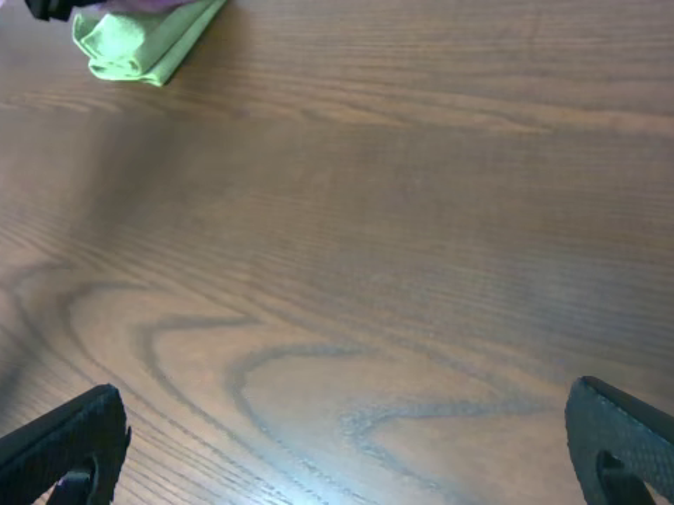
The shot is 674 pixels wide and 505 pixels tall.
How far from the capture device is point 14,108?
0.61m

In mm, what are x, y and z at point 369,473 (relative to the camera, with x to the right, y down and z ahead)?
(19, 127, 262)

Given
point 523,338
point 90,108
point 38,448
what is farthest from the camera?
point 90,108

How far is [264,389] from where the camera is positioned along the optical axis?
30.7cm

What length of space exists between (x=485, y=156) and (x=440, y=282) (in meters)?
0.10

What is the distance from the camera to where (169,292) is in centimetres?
37.3

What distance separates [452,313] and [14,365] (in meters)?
0.38

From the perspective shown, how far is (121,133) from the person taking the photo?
0.49 metres

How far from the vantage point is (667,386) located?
0.748ft

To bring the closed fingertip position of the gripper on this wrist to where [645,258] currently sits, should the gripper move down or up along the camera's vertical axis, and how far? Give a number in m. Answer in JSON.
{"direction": "up", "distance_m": 0.031}

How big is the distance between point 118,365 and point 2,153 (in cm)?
39.8

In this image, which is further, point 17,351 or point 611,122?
point 17,351

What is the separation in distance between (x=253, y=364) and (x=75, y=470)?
236 millimetres

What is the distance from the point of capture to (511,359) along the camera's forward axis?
26.0cm

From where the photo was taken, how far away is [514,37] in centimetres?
35.5

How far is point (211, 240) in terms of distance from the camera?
1.249 feet

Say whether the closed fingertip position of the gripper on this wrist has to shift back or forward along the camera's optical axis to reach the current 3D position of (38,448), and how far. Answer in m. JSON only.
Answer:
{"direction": "back", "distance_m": 0.022}

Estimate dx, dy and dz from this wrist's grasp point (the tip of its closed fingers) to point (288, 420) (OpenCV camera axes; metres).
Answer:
(-0.031, 0.073, 0.197)

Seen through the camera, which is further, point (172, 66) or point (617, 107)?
point (172, 66)

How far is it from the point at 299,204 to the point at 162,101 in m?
0.24

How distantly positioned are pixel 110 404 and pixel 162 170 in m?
0.39

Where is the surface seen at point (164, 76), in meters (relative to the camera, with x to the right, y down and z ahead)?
(-0.190, -0.194, 0.498)

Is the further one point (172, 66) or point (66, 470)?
point (172, 66)

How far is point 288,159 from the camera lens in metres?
0.39

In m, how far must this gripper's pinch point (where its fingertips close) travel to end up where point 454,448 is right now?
0.18

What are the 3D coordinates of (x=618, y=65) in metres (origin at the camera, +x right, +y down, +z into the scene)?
(0.194, -0.129, 0.311)

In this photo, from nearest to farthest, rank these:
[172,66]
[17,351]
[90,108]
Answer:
[17,351] < [172,66] < [90,108]
